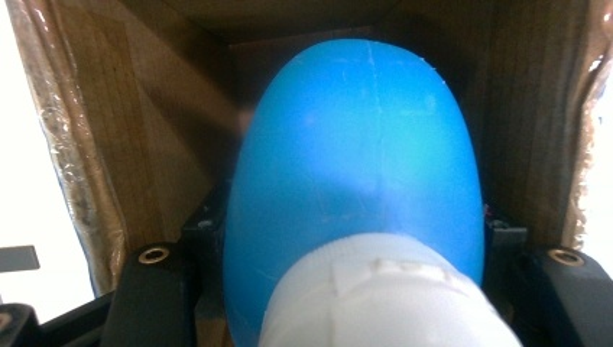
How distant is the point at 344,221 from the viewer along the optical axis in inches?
2.52

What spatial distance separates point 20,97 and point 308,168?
0.829 feet

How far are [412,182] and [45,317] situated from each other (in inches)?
12.72

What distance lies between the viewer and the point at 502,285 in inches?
2.96

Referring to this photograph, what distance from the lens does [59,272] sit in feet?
0.803

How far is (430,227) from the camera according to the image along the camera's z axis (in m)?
0.066

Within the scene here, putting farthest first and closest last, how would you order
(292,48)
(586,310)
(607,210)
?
1. (607,210)
2. (292,48)
3. (586,310)

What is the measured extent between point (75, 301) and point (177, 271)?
0.259 metres

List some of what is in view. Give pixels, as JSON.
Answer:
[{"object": "white cap", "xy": [379, 297]}]

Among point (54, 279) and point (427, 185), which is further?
point (54, 279)

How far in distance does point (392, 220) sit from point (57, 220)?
268mm

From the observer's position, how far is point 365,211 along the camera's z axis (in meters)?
0.064

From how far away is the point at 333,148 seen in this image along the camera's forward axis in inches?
2.53

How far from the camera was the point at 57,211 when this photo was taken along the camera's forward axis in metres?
0.233

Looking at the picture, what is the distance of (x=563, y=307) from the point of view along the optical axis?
55mm

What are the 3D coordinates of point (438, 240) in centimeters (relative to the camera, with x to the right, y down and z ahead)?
(2.9, 1.5, 6.7)

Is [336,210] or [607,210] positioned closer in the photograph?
[336,210]

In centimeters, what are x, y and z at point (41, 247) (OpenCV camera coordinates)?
(-20.4, 5.8, 24.0)
